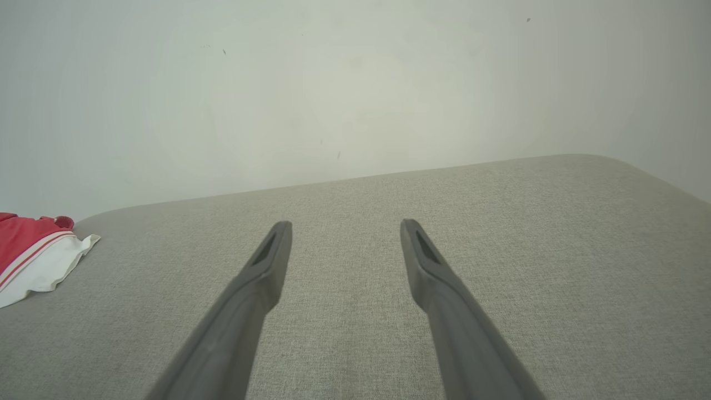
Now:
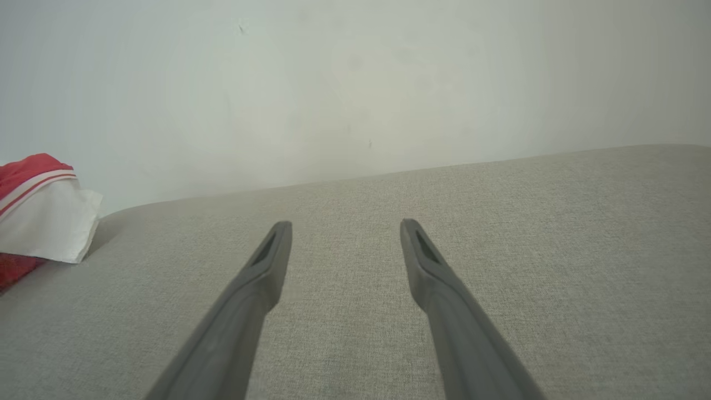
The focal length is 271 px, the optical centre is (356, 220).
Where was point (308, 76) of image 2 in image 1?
[283, 95]
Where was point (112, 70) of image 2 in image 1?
[98, 82]
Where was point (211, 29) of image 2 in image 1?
[197, 50]
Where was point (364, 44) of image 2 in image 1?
[332, 69]
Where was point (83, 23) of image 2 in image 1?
[73, 38]
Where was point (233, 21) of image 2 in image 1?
[217, 44]
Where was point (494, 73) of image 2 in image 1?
[440, 96]
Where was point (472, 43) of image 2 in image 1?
[421, 72]
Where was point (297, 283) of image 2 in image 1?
hidden
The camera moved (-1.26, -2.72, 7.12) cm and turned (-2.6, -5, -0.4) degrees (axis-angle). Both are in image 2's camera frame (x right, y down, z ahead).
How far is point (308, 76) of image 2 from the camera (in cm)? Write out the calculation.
In image 1: (283, 95)
Lens distortion: small
With the camera's turn undone = (283, 95) rotated by (2.6, 5, 0.4) degrees = (307, 82)
Parallax in y = 82 - 76 = 6 px, too small to triangulate
Estimated depth ≈ 50.1 cm
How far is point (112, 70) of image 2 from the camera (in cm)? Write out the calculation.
In image 1: (98, 82)
Lens distortion: too large to triangulate
Estimated depth ≈ 55.7 cm
